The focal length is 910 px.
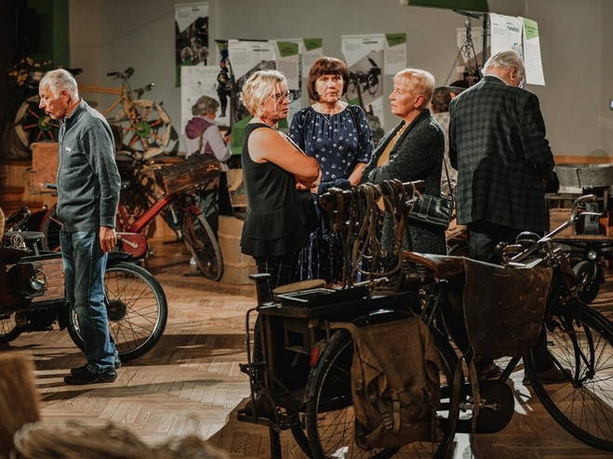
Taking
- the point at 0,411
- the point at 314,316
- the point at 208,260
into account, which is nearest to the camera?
the point at 0,411

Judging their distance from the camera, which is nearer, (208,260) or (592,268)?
(592,268)

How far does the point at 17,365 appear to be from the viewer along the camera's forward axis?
6.36ft

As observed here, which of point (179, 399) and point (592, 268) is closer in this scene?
point (179, 399)

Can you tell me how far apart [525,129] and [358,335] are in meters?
1.76

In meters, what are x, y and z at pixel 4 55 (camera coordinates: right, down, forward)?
(-0.32, -0.18, 0.96)

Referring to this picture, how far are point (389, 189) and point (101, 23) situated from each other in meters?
9.90

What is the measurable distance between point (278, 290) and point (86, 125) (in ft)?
5.80

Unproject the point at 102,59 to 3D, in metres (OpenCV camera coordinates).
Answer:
(-2.70, -2.26, 12.11)

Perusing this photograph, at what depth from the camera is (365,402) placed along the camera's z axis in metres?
2.87

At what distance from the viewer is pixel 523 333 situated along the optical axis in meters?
3.30

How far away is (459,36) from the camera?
9.85m

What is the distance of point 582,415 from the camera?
383 centimetres

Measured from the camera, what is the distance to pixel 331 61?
459cm

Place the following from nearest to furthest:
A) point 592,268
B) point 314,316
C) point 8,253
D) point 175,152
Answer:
point 314,316 → point 8,253 → point 592,268 → point 175,152

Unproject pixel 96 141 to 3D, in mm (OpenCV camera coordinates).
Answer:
(-1011, -423, 4392)

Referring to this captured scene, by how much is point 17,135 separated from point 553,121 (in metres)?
6.12

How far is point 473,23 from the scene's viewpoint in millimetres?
9789

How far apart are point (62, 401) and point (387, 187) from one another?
2.09m

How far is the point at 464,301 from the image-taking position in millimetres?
3150

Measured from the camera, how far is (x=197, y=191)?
8.42 meters

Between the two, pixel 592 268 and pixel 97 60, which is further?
pixel 97 60

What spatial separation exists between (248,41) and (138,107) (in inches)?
102
